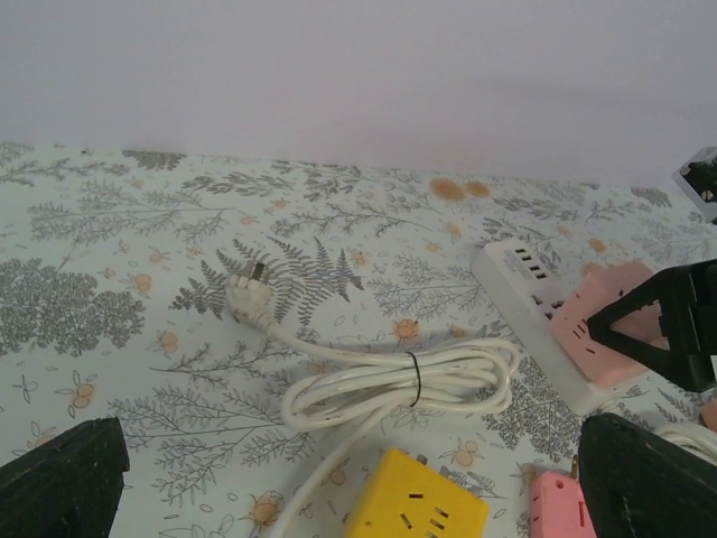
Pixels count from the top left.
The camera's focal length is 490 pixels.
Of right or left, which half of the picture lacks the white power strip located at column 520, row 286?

left

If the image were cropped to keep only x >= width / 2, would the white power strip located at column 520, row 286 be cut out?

no

